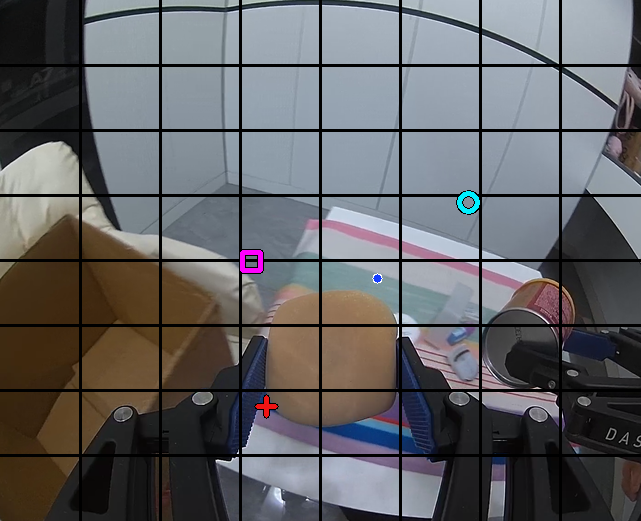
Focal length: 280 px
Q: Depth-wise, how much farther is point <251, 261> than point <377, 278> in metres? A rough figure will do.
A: 0.66 m
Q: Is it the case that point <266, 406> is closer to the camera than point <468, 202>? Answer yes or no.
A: yes
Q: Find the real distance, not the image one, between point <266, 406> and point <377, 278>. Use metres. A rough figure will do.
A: 0.28 m
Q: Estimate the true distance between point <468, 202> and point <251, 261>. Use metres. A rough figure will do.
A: 0.98 m
